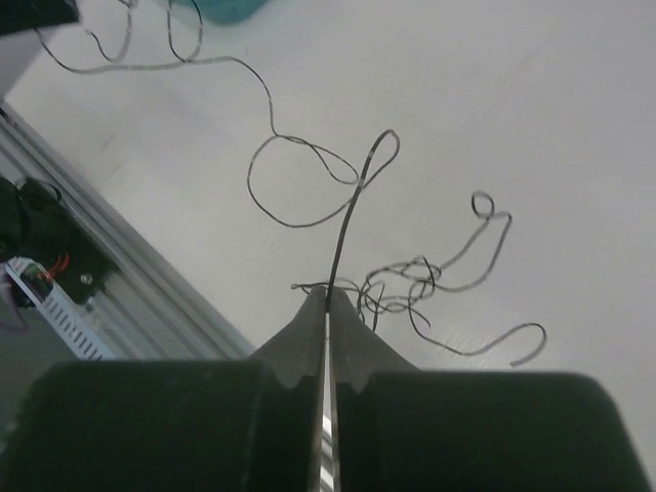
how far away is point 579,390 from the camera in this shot 1.2 inches
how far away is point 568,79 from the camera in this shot 16.9 inches
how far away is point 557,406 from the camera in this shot 1.2 inches
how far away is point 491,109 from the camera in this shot 17.4 inches
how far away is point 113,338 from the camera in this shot 19.4 inches
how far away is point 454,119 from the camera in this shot 17.7 inches
